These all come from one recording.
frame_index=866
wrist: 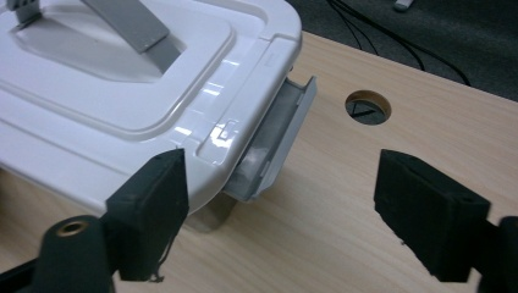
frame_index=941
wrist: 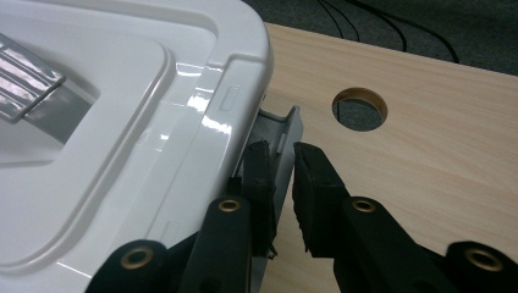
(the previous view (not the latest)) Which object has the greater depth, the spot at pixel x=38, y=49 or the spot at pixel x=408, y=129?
It's the spot at pixel x=408, y=129.
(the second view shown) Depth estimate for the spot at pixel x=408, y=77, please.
25.8 cm or so.
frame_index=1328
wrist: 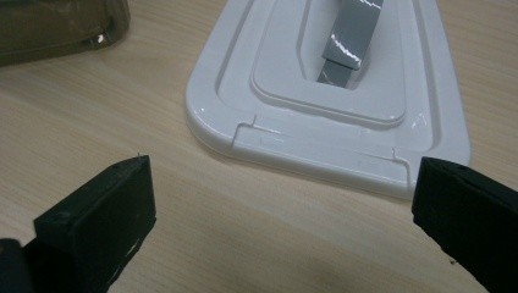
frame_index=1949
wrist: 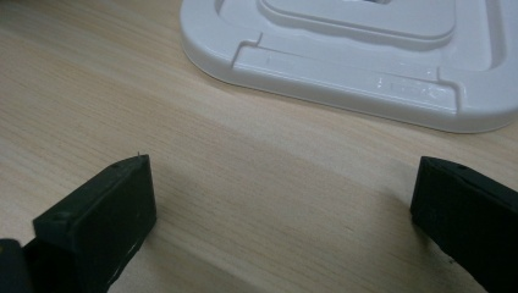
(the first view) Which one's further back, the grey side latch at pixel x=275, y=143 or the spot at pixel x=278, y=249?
My answer is the spot at pixel x=278, y=249.
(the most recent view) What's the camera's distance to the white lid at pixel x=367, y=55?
The white lid at pixel x=367, y=55 sits about 12.2 cm away.
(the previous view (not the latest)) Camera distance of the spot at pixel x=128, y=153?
Estimated at 14.2 cm.
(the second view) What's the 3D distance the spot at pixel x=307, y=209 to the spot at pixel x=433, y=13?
I get 148.3 cm.
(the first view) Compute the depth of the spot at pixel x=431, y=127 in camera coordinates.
Around 27.6 cm.
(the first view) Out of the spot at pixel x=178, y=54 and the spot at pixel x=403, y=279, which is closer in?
I'd say the spot at pixel x=178, y=54.
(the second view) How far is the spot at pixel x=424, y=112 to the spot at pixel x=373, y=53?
That's roughly 8.4 cm.
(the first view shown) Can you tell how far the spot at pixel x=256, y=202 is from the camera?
24.5 cm, roughly.
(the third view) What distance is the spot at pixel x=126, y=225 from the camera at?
The depth is 6.6 cm.
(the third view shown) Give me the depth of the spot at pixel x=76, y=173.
I'd say 13.3 cm.
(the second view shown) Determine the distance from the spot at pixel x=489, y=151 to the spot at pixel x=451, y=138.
Roughly 2.8 cm.
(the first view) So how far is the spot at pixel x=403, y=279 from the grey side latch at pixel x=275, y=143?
Straight line: 15.6 cm.
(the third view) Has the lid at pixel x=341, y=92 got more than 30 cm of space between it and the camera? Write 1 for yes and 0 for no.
0
